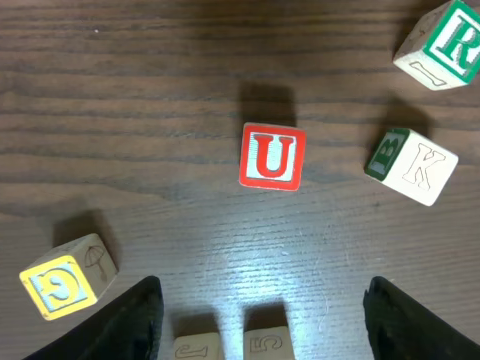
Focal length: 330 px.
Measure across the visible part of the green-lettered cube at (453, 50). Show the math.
Actual size ≈ 3.8 cm
Opposite edges: (417, 25), (478, 68)
Apparent size = √((478 − 417)² + (68 − 25)²) = 75 px
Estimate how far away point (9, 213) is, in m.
0.188
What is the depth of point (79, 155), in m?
0.183
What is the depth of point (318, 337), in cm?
21.5
